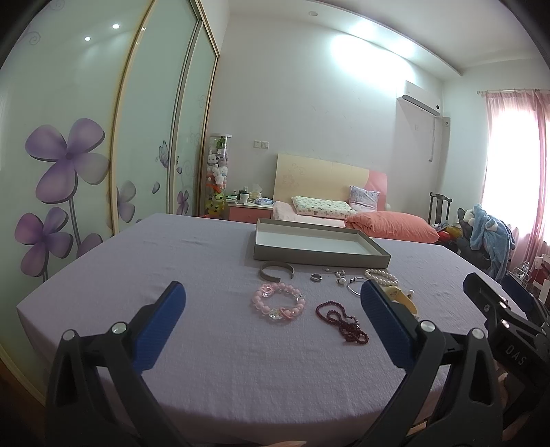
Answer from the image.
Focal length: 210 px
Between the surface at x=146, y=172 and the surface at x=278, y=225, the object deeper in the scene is the surface at x=146, y=172.
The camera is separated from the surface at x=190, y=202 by 2143 millimeters.
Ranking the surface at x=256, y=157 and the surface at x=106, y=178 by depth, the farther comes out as the surface at x=256, y=157.
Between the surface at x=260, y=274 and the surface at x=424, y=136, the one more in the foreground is the surface at x=260, y=274.
